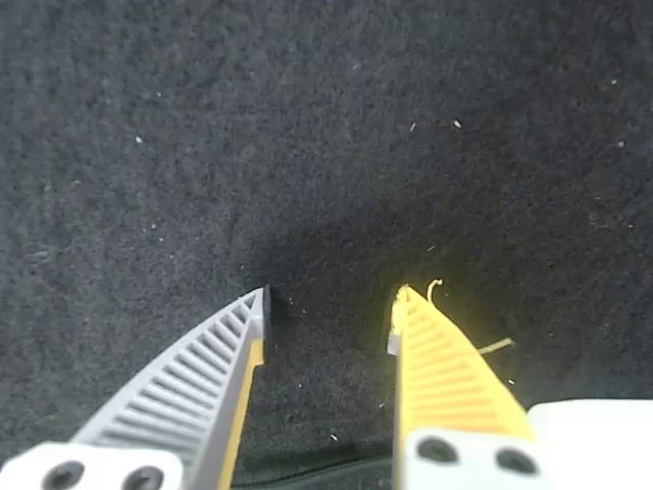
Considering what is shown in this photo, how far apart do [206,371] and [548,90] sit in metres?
0.099

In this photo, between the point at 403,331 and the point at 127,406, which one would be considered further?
the point at 403,331

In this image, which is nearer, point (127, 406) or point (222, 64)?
point (127, 406)

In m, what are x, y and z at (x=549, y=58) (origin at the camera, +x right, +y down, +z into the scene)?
(0.054, -0.041, 0.107)

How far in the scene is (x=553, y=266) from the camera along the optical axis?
12.1 centimetres

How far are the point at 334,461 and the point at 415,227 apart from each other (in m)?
0.073

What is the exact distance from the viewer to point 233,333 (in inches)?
4.19

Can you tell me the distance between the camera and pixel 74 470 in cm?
6.9

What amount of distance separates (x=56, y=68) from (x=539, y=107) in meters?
0.110

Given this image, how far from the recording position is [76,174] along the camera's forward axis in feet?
0.357

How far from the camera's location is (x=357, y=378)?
0.421ft

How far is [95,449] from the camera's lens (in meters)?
0.071

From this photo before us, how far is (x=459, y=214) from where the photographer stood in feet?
0.381

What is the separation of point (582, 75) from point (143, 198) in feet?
0.351

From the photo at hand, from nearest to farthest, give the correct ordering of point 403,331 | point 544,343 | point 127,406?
point 127,406 < point 403,331 < point 544,343

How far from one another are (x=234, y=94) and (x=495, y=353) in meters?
0.096

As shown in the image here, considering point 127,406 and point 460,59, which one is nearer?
point 127,406

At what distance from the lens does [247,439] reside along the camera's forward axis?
132 millimetres

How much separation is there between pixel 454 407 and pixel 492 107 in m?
0.068

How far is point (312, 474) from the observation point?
0.446ft

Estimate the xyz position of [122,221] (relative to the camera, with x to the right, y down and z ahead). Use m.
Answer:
(-0.046, -0.004, 0.113)

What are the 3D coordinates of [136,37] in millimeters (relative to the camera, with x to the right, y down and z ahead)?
(-39, -44, 102)

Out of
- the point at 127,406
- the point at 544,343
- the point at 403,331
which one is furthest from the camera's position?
the point at 544,343
